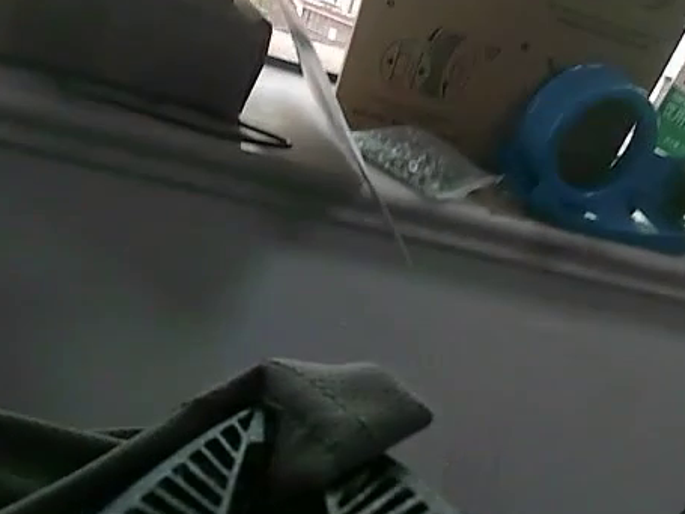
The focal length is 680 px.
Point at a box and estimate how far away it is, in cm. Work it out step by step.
Pixel: (461, 35)
Edge pixels: (345, 61), (666, 61)
Size in pixels = 666 - 345 = 321 px
Real size ≈ 20.2 cm
Distance from the camera = focal length * real size / size in pixels = 680 * 20.2 / 321 = 42.8 cm
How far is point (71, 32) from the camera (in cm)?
37.3
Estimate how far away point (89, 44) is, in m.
0.38
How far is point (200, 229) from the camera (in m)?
0.41
